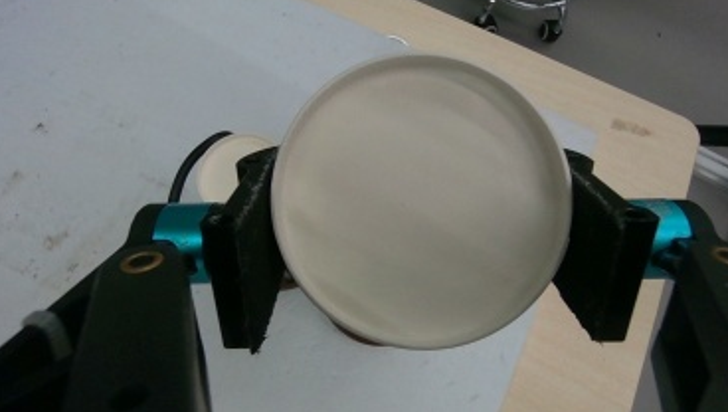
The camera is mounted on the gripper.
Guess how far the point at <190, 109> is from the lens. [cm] 41.7 cm or so.
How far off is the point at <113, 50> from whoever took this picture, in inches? Estimated at 17.1 in.
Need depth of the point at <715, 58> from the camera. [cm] Estimated at 128.3 cm.
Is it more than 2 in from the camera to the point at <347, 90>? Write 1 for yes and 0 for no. 1
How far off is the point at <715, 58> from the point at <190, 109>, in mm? I'd say 1565 mm.
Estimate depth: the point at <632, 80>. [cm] Estimated at 125.5 cm.
